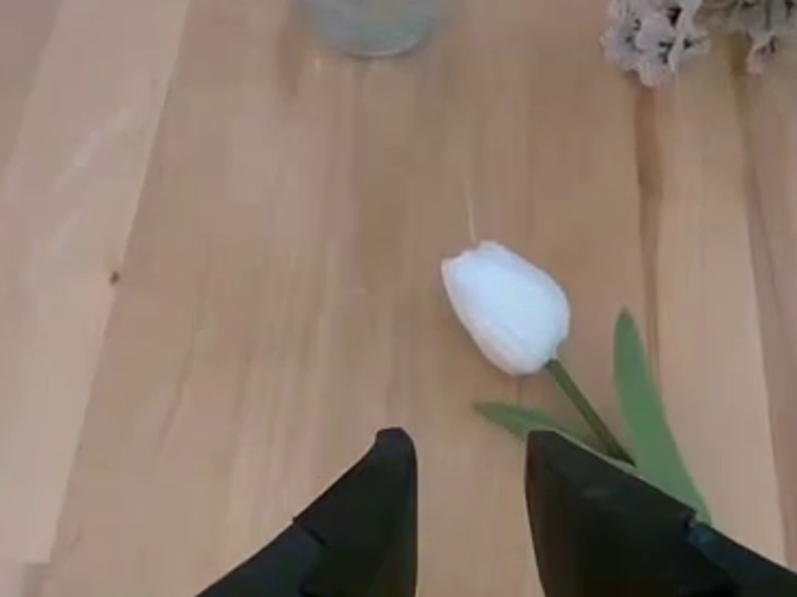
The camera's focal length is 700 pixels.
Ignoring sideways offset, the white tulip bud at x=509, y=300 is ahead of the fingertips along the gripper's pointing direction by 12.0 cm.
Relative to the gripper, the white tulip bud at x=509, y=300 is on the right.
